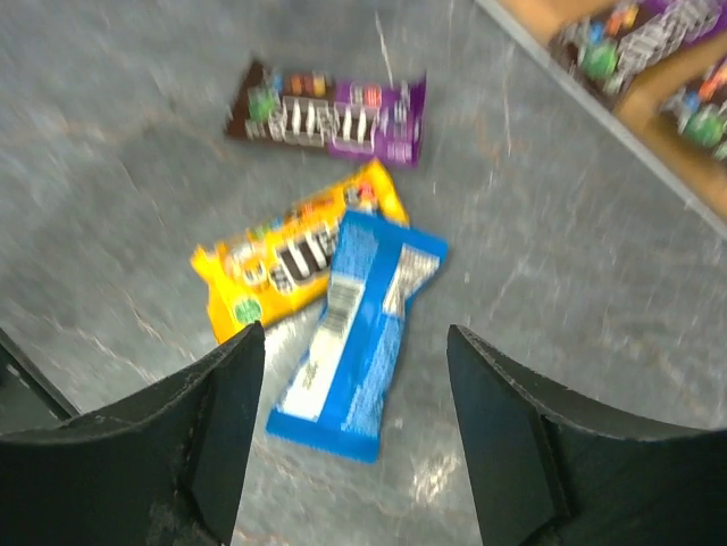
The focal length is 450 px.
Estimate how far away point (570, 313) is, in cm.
26.8
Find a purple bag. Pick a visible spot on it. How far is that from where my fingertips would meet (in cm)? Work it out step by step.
Where the fingertips would meet: at (355, 336), depth: about 14.9 cm
Purple bag: at (357, 120), depth: about 28.6 cm
Forward = object depth - fingertip depth = 28.6 - 14.9 = 13.7 cm
Right of the fingertips: about -0.1 cm
Down from the fingertips: about -12.0 cm
Total distance = sqrt(forward^2 + right^2 + down^2) = sqrt(13.7^2 + (-0.1)^2 + (-12.0)^2) = 18.2 cm
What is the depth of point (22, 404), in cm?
26.9
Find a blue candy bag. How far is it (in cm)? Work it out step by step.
Position in the image: (329, 410)
Opposite edges: (319, 448), (395, 224)
Apparent span = sqrt((395 - 319)^2 + (448 - 224)^2) = 237 px
Actual span: about 13.4 cm
Depth = focal length * actual span / apparent span = 450 * 13.4 / 237 = 25.4 cm
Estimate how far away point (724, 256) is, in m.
0.272
